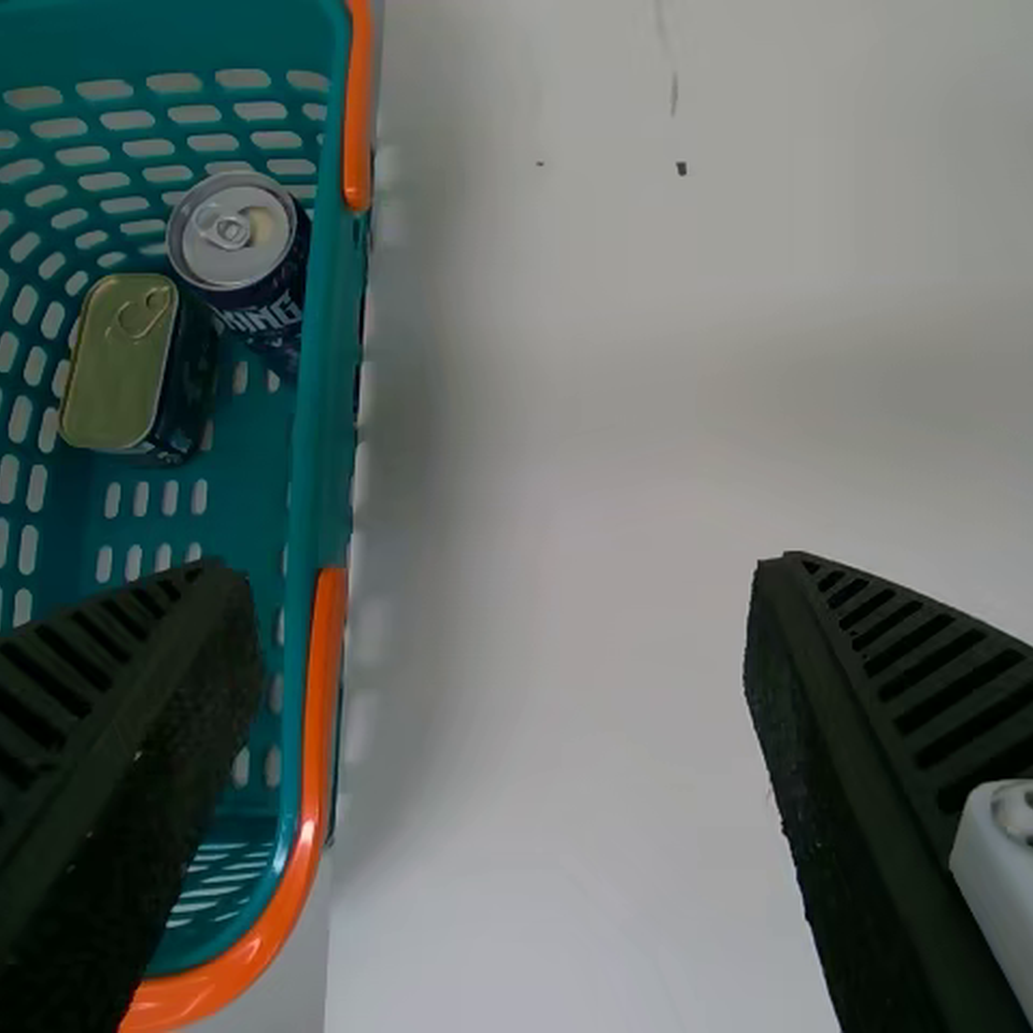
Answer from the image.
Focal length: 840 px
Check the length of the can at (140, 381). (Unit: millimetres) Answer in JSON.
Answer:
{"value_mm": 100}
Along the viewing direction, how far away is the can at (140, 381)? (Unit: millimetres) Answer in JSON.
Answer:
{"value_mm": 441}
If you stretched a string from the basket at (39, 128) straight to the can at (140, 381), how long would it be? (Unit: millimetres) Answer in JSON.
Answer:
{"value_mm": 127}
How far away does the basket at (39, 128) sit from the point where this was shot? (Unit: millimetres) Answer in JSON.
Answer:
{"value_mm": 400}
